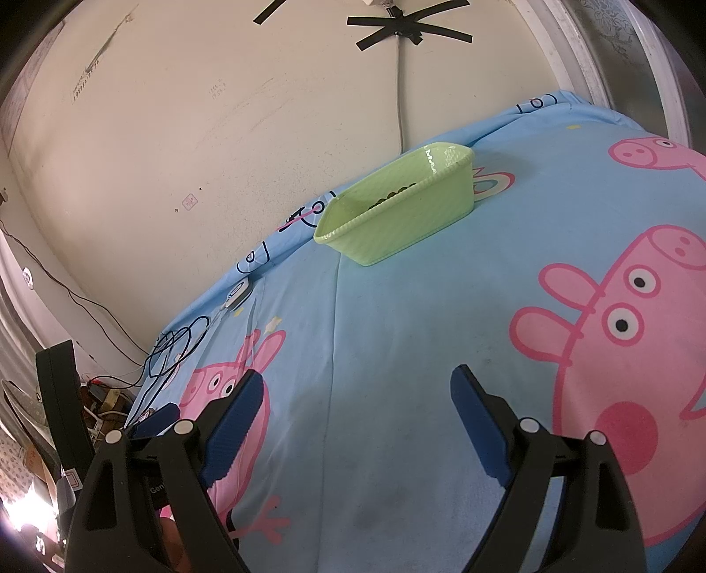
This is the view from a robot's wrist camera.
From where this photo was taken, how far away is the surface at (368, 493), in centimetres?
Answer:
Estimated at 10.7 cm.
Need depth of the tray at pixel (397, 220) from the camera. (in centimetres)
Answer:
Somewhere near 22.9 cm.
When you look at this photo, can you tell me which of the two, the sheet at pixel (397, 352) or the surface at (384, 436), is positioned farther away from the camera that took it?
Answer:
The more distant is the sheet at pixel (397, 352).
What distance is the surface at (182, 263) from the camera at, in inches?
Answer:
About 20.5 in.
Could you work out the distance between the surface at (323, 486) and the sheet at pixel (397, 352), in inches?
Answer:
Estimated: 3.7 in.
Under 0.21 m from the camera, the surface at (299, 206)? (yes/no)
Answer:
no
